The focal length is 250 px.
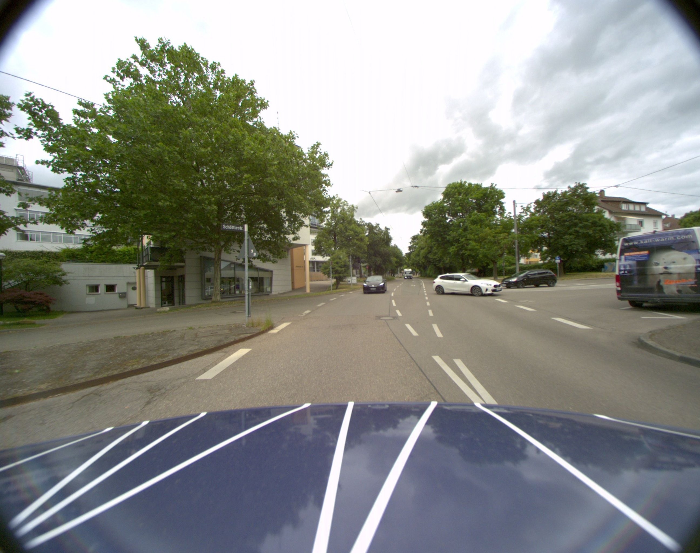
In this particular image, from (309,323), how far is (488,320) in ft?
21.5

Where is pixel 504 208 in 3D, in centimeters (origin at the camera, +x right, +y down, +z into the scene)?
(2231, -1033, 3575)

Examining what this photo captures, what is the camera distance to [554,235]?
1207 inches

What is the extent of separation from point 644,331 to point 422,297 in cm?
1346

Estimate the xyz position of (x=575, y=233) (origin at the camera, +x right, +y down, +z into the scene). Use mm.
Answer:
(26234, -5358, 28761)

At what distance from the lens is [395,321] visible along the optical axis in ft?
31.4

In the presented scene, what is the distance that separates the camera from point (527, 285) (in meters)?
19.6

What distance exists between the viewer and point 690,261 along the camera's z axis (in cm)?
691

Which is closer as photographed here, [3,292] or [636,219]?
[3,292]

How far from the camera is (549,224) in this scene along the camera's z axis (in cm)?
3057

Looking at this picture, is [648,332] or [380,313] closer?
[648,332]

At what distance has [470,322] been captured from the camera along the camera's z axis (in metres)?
8.84

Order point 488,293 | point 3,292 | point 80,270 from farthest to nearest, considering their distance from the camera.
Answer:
point 80,270, point 3,292, point 488,293

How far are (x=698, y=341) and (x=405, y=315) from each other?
25.0 feet

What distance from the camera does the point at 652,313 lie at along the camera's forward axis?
8724 mm

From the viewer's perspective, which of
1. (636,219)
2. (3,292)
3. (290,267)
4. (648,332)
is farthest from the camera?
(636,219)

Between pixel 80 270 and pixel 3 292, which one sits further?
pixel 80 270

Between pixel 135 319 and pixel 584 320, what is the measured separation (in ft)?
59.8

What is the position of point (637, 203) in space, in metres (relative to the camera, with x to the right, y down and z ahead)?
(48.69, -12.85, 41.84)

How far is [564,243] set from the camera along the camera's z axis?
96.7 ft

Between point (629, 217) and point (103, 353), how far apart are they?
2530 inches

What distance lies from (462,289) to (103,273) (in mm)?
28288

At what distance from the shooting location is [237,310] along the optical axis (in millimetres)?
12944
